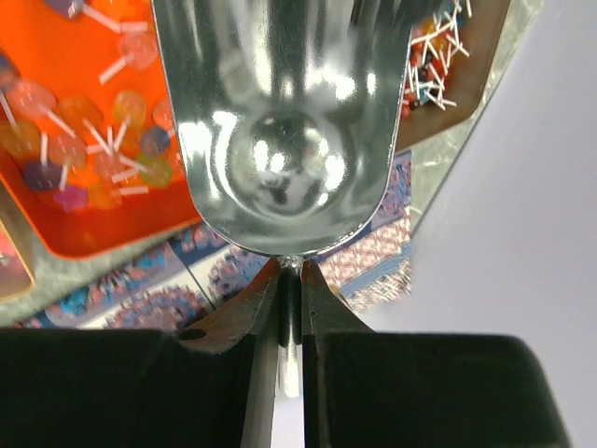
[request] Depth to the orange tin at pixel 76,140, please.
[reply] The depth of the orange tin at pixel 76,140 is 24.0 centimetres.
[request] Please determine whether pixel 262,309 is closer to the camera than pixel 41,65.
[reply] Yes
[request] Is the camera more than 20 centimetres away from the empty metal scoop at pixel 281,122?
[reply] No
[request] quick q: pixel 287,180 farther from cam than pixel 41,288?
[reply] No
